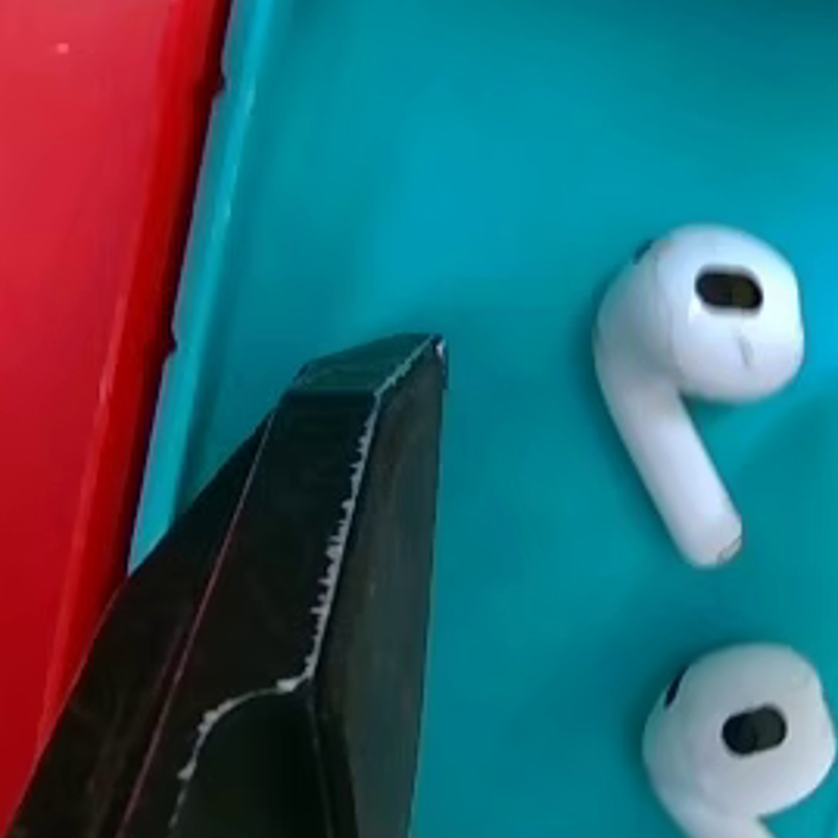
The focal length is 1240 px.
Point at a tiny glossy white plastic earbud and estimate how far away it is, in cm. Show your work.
Position in the image: (739, 733)
Edge pixels: (643, 753), (818, 785)
Apparent span = √((818 − 643)² + (785 − 753)²) = 178 px
True span ≈ 1.7 cm
Depth = focal length × true span / apparent span = 1240 × 1.7 / 178 = 11.8 cm
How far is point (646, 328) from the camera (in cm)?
10.6
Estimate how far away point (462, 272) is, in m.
0.108
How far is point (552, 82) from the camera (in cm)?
10.7
